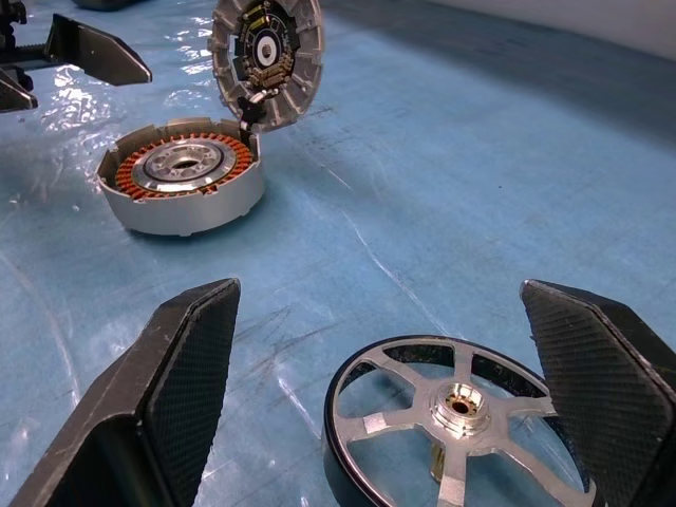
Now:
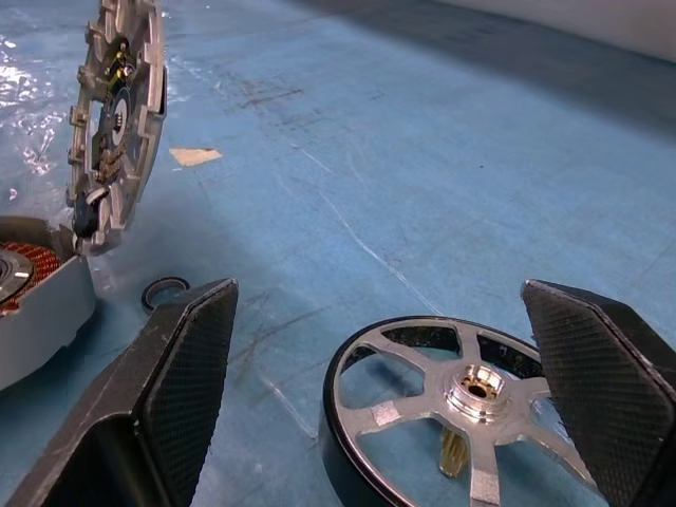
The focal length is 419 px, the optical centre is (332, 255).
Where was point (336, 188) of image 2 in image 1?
[358, 208]
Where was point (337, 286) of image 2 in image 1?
[352, 303]
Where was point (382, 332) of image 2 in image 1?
[384, 349]
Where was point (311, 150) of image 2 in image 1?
[337, 170]
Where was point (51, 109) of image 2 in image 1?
[107, 129]
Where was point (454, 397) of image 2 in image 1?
[438, 412]
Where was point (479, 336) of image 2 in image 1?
[475, 355]
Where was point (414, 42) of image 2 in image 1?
[446, 55]
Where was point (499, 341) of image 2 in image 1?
[495, 361]
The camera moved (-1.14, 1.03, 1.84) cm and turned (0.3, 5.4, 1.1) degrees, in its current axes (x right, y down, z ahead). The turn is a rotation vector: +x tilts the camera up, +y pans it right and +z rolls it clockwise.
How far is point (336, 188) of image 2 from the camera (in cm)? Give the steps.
Match in image 1: (358, 208)
Lens distortion: small
Without the rotation = (358, 208) rotated by (-0.3, -5.4, -1.1) degrees = (318, 210)
Shift in y = 210 - 188 = 22 px
Pixels from centre = 210 - 255 = -45 px
Depth = (focal length · move down - pixels from centre · move ahead) / shift = (419 · 1.03 - (-45) · 1.84) / 22 = (431.57 - (-82.8)) / 22 = 514.37 / 22 = 23.4 cm
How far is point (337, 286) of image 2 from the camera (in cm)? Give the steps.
Match in image 1: (352, 303)
Lens distortion: small
Without the rotation = (352, 303) rotated by (-0.3, -5.4, -1.1) degrees = (313, 305)
Shift in x = 313 - 337 = -24 px
Pixels from centre = 313 - 332 = -19 px
Depth = (focal length · move right - pixels from centre · move ahead) / shift = (419 · (-1.14) - (-19) · 1.84) / (-24) = (-477.66 - (-34.96)) / (-24) = -442.7 / (-24) = 18.4 cm
